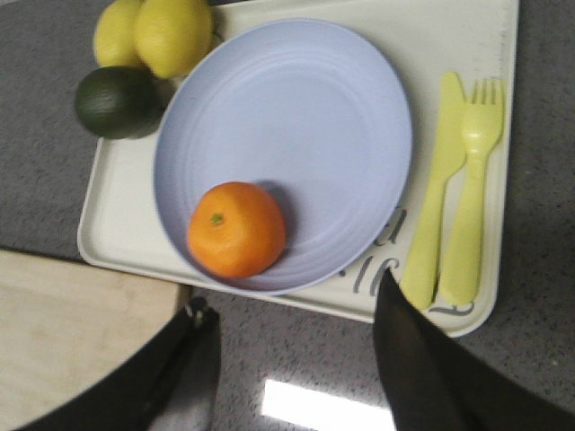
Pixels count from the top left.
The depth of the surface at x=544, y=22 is 0.306 m.
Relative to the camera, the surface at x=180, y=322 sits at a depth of 0.096 m.
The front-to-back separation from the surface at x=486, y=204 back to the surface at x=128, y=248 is 0.129 m.
